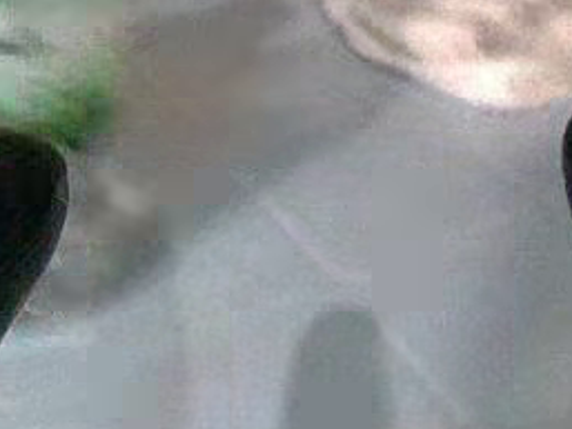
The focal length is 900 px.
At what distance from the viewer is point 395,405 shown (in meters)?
0.213

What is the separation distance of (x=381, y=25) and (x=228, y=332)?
0.249m

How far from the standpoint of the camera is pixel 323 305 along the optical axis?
240 millimetres

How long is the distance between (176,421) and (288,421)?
0.024 metres

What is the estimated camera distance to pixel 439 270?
0.869 feet

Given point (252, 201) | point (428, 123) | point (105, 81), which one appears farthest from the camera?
point (428, 123)

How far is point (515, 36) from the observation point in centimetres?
43.3

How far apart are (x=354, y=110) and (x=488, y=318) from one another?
0.437ft

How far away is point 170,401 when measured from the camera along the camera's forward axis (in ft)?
0.658

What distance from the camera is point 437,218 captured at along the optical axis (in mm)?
292

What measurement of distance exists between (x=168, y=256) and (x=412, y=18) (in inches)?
9.24

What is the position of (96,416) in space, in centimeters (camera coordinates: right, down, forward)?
(-4.0, 4.2, 19.2)

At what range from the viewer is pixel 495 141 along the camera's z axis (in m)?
0.356

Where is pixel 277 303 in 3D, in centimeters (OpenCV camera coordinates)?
(-0.3, 2.3, 23.8)

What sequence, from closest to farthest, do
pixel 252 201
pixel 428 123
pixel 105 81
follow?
pixel 105 81 → pixel 252 201 → pixel 428 123

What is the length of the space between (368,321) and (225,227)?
5.2cm

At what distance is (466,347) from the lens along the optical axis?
23.5cm

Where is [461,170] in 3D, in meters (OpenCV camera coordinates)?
(0.063, -0.017, 0.327)

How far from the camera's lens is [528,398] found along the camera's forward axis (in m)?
0.222

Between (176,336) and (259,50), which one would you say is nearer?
(176,336)

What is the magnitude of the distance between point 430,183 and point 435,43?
122 mm

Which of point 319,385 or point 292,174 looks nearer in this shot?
point 319,385
